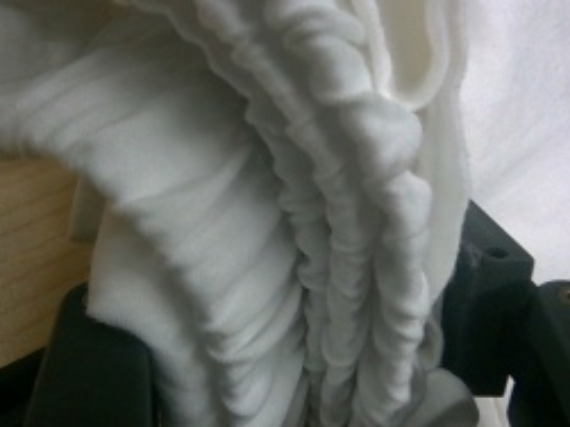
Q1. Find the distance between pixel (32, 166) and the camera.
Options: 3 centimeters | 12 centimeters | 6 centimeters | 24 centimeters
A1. 12 centimeters

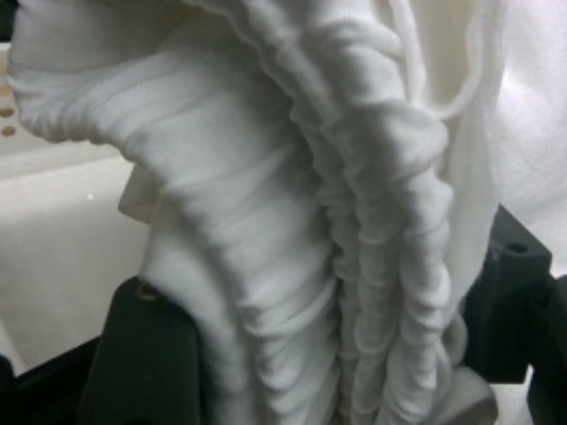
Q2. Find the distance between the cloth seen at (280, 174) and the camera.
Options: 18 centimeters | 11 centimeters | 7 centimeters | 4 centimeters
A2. 7 centimeters

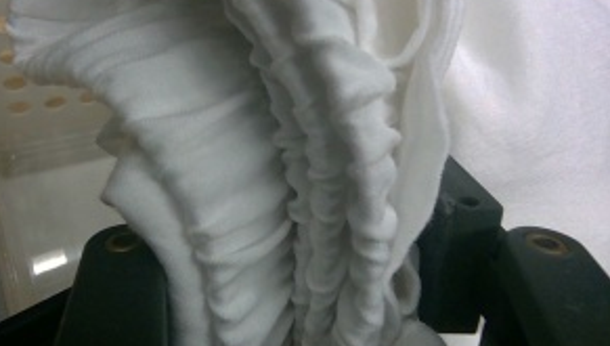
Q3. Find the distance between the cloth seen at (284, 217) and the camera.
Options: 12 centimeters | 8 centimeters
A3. 8 centimeters

